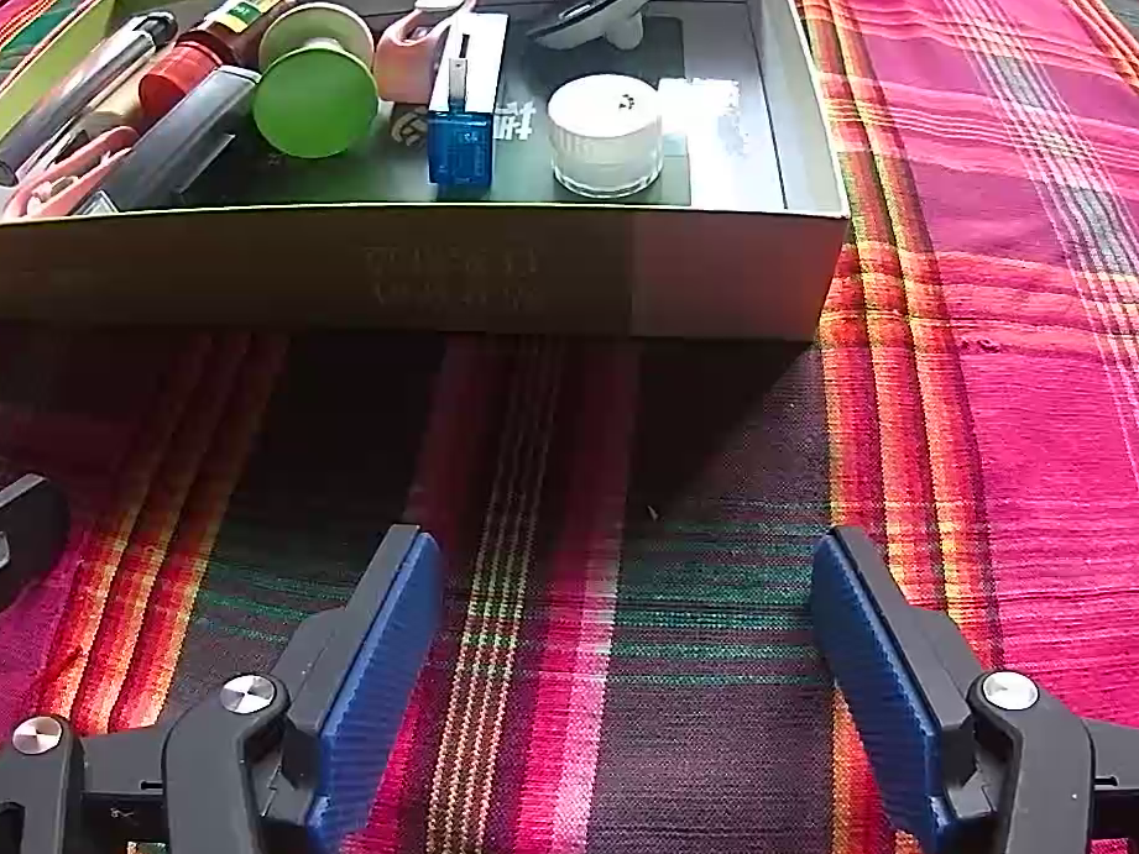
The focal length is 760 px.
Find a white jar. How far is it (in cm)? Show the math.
Location: (607, 132)
Opposite edges: (549, 141), (663, 133)
Size in the image = sqrt((663 - 549)^2 + (141 - 133)^2) = 114 px
Real size: about 2.6 cm
Distance from the camera = focal length * real size / size in the image = 760 * 2.6 / 114 = 17.3 cm
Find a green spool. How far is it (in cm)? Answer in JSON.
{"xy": [313, 95], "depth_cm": 17.7}
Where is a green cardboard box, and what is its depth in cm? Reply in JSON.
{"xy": [379, 272], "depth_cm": 14.0}
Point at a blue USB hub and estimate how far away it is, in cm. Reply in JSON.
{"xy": [461, 142], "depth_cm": 17.1}
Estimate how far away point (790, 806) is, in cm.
9.9
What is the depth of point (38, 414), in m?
0.143
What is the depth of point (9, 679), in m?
0.104
